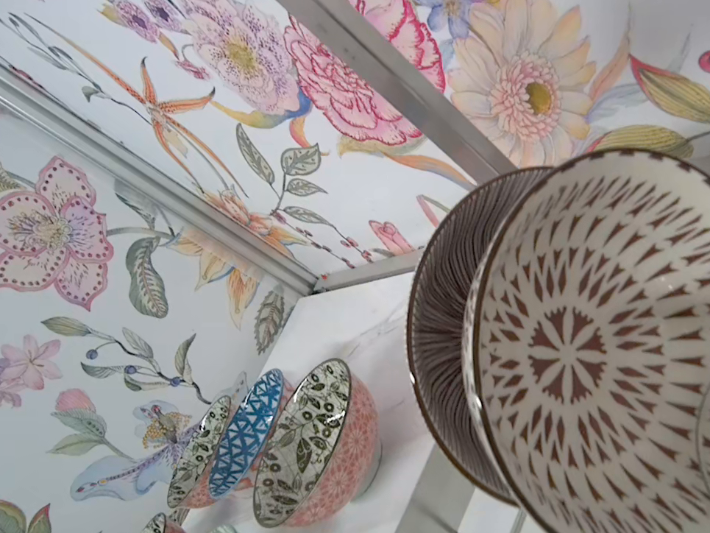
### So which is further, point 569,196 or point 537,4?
point 537,4

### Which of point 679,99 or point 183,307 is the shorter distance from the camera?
point 679,99

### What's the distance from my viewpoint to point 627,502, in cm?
14.1 cm

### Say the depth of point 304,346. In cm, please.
64.9 cm

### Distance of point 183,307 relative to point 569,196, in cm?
69.2 cm

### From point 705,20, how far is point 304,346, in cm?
52.9 cm

